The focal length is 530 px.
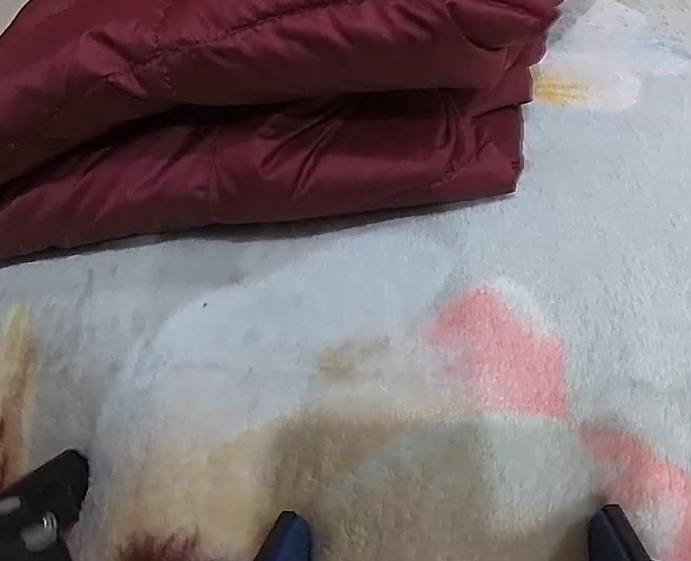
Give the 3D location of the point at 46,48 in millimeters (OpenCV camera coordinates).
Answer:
(-101, -80, 145)

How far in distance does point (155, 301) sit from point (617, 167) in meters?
0.17

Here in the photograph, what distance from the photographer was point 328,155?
0.16 metres

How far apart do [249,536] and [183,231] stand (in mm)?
115

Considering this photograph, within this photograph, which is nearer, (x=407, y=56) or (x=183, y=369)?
(x=407, y=56)

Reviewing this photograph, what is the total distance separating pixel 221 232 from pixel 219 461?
0.08m

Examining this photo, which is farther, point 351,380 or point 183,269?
point 183,269

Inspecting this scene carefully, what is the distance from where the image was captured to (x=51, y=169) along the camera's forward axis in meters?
0.18

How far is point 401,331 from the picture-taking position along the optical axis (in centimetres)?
14.8

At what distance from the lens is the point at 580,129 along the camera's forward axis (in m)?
0.19

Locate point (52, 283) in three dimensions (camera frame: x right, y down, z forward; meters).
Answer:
(-0.121, -0.004, 0.198)

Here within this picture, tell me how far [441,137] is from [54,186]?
13.9 cm

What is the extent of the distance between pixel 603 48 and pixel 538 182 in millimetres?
109

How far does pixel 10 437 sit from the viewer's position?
16.0 centimetres

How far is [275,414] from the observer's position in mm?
142

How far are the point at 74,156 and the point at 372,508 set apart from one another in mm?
157

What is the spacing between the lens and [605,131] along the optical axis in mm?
183

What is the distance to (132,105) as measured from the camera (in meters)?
0.14

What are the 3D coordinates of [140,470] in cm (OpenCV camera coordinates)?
(-6.2, 5.2, 14.1)

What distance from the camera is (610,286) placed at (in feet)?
0.46

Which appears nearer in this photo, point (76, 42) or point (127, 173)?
point (76, 42)
